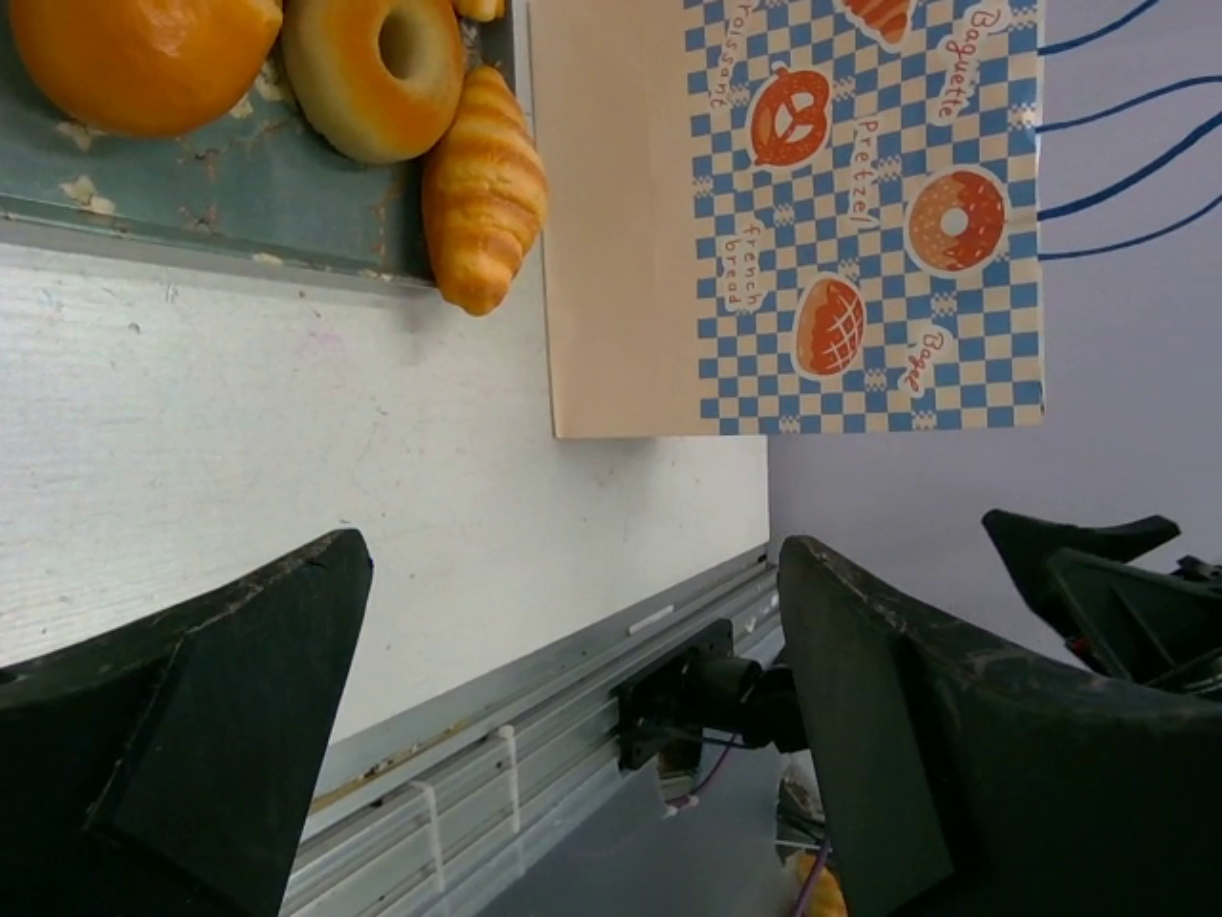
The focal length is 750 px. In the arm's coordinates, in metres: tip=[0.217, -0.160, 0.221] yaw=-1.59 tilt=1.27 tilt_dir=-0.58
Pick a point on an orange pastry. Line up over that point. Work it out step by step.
Orange pastry: at (138, 67)
Where the gripper would land: (67, 530)
Offset right in the image: about -0.010 m, after correcting for the viewing angle (in raw pixels, the point is right of the landing spot)
Offset up in the image: about 0.143 m
Image right, in the arm's axes = (cos(yaw), sin(yaw)) = (cos(-1.59), sin(-1.59)) = (-0.019, -1.000)
Image up, in the arm's axes = (-sin(yaw), cos(yaw)) = (1.000, -0.019)
Move = offset right * image right + offset up * image up = -0.010 * (-0.019, -1.000) + 0.143 * (1.000, -0.019) = (0.143, 0.007) m
New position = tip + move = (0.217, -0.160) + (0.143, 0.007) = (0.360, -0.153) m
Length of the move = sqrt(0.143^2 + 0.007^2) = 0.143 m
Lined up to begin with (within 0.02 m)? 0.143 >= 0.02, so no
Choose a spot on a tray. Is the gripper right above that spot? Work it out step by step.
Tray: at (252, 186)
Where the gripper would land: (67, 530)
Offset right in the image: about 0.059 m
Offset up in the image: about 0.141 m
Image right, in the arm's axes = (cos(yaw), sin(yaw)) = (cos(-1.59), sin(-1.59)) = (-0.019, -1.000)
Image up, in the arm's axes = (-sin(yaw), cos(yaw)) = (1.000, -0.019)
Move = offset right * image right + offset up * image up = 0.059 * (-0.019, -1.000) + 0.141 * (1.000, -0.019) = (0.140, -0.062) m
New position = tip + move = (0.217, -0.160) + (0.140, -0.062) = (0.357, -0.222) m
Length of the move = sqrt(0.140^2 + (-0.062)^2) = 0.153 m
Lined up (within 0.02 m)? 0.153 >= 0.02, so no
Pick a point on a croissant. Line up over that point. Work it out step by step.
Croissant: at (485, 182)
Where the gripper would land: (67, 530)
Offset right in the image: about 0.150 m
Offset up in the image: about 0.166 m
Image right, in the arm's axes = (cos(yaw), sin(yaw)) = (cos(-1.59), sin(-1.59)) = (-0.019, -1.000)
Image up, in the arm's axes = (-sin(yaw), cos(yaw)) = (1.000, -0.019)
Move = offset right * image right + offset up * image up = 0.150 * (-0.019, -1.000) + 0.166 * (1.000, -0.019) = (0.163, -0.153) m
New position = tip + move = (0.217, -0.160) + (0.163, -0.153) = (0.380, -0.313) m
Length of the move = sqrt(0.163^2 + (-0.153)^2) = 0.224 m
Lined up to begin with (within 0.02 m)? 0.224 >= 0.02, so no
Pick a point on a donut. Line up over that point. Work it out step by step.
Donut: at (375, 65)
Where the gripper would land: (67, 530)
Offset right in the image: about 0.086 m
Offset up in the image: about 0.194 m
Image right, in the arm's axes = (cos(yaw), sin(yaw)) = (cos(-1.59), sin(-1.59)) = (-0.019, -1.000)
Image up, in the arm's axes = (-sin(yaw), cos(yaw)) = (1.000, -0.019)
Move = offset right * image right + offset up * image up = 0.086 * (-0.019, -1.000) + 0.194 * (1.000, -0.019) = (0.192, -0.090) m
New position = tip + move = (0.217, -0.160) + (0.192, -0.090) = (0.409, -0.250) m
Length of the move = sqrt(0.192^2 + (-0.090)^2) = 0.212 m
Lined up to begin with (within 0.02 m)? 0.212 >= 0.02, so no
